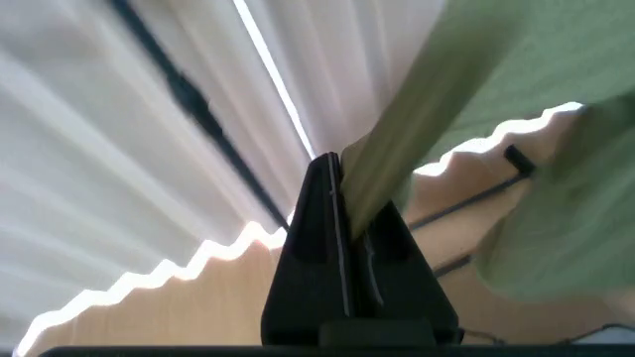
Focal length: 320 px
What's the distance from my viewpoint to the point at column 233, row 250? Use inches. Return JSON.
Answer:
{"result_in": 42.6}
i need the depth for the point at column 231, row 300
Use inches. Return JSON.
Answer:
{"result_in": 39.5}
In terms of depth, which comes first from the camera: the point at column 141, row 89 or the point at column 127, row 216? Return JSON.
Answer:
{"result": "point at column 141, row 89"}
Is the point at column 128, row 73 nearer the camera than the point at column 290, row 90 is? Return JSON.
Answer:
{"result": true}
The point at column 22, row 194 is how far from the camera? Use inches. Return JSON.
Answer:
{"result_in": 26.6}
